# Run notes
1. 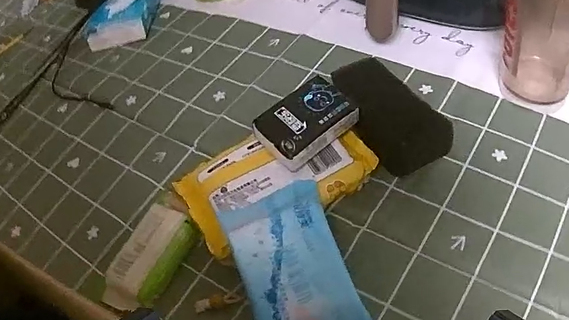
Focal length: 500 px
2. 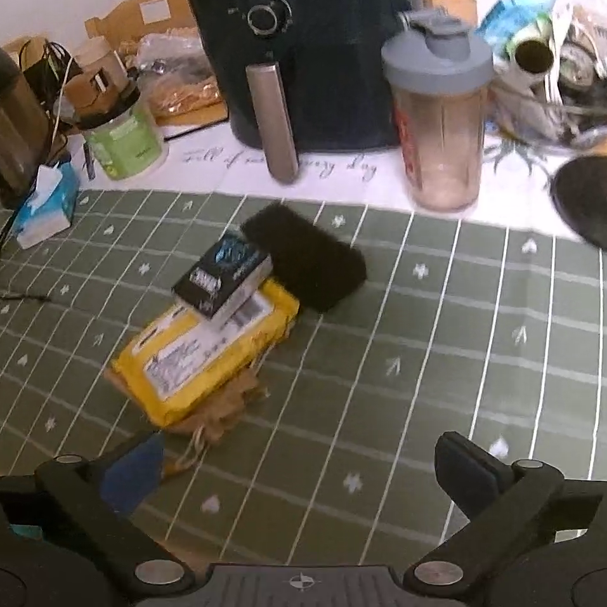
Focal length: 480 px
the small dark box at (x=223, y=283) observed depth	37 cm
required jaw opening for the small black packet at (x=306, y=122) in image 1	7 cm
